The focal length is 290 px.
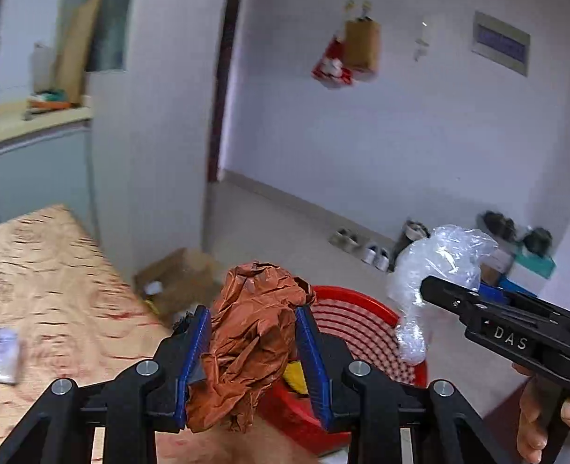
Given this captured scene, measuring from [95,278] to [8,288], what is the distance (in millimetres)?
123

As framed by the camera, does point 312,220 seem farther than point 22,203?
Yes

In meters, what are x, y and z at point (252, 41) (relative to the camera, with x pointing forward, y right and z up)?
(1.809, -0.198, 1.429)

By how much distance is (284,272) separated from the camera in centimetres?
14.5

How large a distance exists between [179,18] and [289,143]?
57.01 inches

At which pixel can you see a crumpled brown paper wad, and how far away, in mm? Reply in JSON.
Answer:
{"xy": [251, 345], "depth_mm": 114}

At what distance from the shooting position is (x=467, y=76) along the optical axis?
1.234 meters

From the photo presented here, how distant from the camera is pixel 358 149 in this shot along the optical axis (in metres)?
1.767

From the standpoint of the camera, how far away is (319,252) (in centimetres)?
170.3

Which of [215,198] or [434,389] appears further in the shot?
[215,198]

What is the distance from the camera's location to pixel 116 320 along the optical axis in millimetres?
244

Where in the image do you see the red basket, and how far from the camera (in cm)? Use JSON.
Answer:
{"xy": [363, 322], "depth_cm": 37.3}

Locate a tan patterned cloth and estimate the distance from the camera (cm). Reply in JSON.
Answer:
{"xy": [31, 270], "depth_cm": 25.6}

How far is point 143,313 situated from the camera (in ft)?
0.860

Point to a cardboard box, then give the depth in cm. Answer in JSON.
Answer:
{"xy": [180, 280], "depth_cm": 93.7}

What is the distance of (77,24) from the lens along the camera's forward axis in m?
0.599

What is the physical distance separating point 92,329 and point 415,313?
287 mm

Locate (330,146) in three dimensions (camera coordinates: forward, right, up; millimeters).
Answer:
(1862, 310, 566)

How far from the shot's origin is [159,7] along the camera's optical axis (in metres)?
0.527

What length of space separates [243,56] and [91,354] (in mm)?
2236

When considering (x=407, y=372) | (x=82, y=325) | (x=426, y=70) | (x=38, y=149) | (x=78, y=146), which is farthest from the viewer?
(x=426, y=70)
